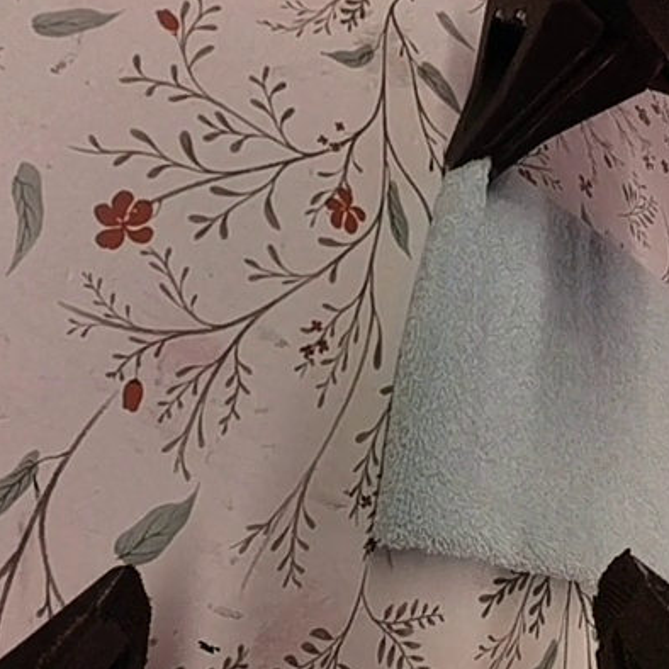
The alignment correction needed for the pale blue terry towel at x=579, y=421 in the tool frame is 8 cm to the right and 5 cm down.
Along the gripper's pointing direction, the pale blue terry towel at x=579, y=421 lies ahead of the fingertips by 12 cm.
